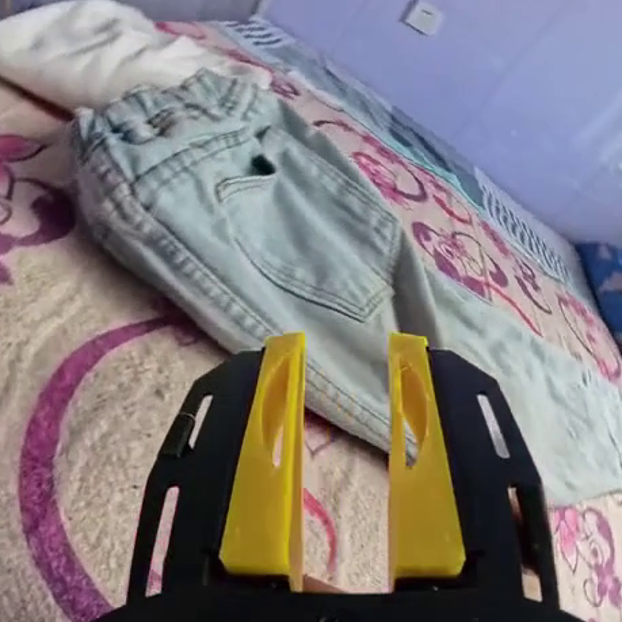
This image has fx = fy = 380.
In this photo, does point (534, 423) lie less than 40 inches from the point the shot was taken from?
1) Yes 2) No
1)
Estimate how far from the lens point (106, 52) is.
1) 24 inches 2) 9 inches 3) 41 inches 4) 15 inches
4)
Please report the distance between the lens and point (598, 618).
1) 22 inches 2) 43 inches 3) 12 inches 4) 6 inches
3)
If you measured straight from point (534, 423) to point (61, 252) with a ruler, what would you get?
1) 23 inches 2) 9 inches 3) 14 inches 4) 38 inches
1)
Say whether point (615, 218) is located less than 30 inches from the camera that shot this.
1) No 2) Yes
1)
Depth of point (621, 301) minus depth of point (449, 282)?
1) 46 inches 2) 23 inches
2)
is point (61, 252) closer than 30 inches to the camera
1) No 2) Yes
2)
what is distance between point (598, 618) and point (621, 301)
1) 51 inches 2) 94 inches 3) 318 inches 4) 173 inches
1)
